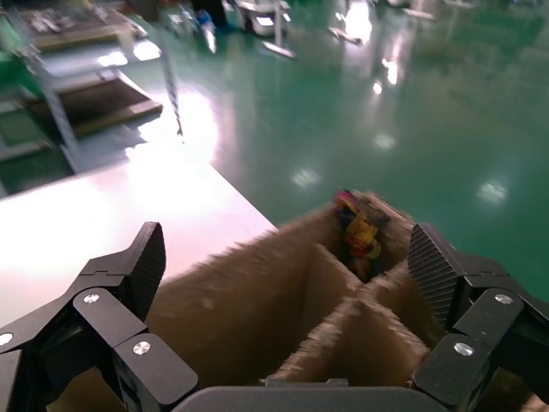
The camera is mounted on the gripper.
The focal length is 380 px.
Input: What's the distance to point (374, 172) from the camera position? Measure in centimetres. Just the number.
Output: 222
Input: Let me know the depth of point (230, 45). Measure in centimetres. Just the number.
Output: 425
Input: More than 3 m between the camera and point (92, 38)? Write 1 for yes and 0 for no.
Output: 0
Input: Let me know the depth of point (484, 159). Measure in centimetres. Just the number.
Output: 226
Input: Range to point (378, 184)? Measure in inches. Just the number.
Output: 84
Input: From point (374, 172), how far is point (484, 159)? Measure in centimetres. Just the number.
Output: 66
